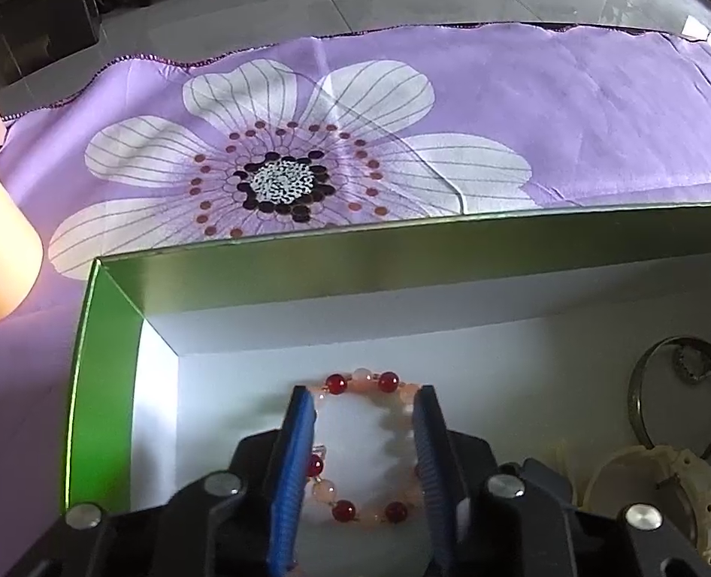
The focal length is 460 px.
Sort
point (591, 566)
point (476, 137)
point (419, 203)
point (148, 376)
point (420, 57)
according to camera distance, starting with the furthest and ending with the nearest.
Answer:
point (420, 57), point (476, 137), point (419, 203), point (148, 376), point (591, 566)

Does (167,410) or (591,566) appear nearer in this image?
(591,566)

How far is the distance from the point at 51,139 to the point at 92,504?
0.281m

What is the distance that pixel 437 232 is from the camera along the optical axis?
128 mm

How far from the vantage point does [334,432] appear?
16.5 cm

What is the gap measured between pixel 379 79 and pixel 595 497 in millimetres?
264

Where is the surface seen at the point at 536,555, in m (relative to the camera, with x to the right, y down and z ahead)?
(0.028, 0.042, 0.059)

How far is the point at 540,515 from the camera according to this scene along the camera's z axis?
6.9 centimetres

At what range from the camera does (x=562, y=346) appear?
0.180 meters

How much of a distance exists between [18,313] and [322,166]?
18.0 cm

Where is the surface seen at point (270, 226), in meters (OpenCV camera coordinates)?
(-0.040, -0.029, 0.216)

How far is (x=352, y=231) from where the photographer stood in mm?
124

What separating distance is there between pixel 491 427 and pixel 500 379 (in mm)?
20

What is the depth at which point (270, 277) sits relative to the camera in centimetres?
13.8

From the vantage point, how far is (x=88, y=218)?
0.730ft

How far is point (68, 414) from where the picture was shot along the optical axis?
96 millimetres

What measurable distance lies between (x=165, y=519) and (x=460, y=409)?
125 millimetres

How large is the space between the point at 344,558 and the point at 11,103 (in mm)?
1570

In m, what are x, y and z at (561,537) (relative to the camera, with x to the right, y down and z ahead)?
(0.034, 0.041, 0.062)

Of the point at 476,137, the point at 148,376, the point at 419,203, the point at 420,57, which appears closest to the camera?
the point at 148,376

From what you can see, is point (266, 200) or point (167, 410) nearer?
point (167, 410)

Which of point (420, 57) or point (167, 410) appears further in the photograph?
point (420, 57)

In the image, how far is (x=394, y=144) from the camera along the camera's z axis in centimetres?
24.5
